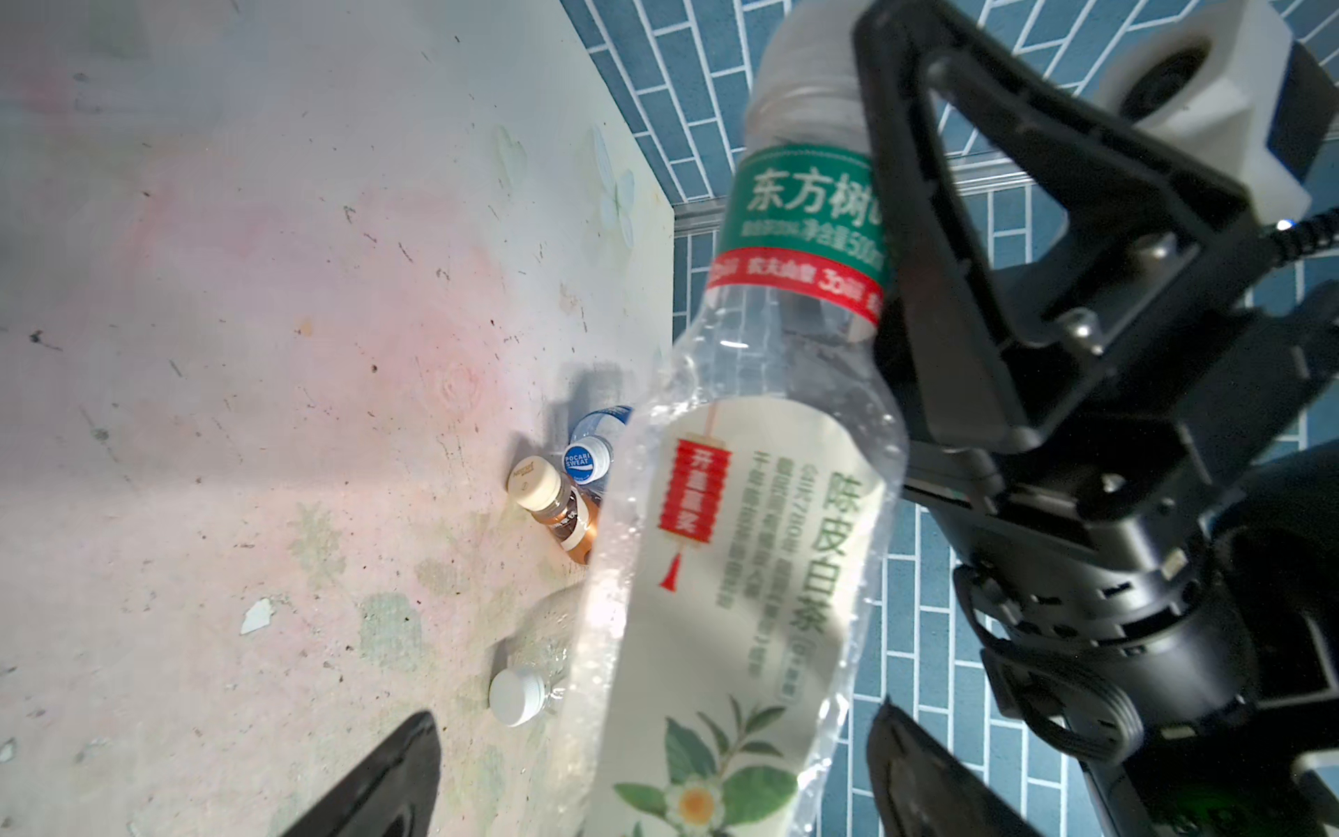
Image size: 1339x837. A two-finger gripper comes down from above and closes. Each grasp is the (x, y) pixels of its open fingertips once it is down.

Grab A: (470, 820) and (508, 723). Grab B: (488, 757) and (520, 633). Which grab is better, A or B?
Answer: B

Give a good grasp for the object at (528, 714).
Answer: [[498, 751], [510, 632]]

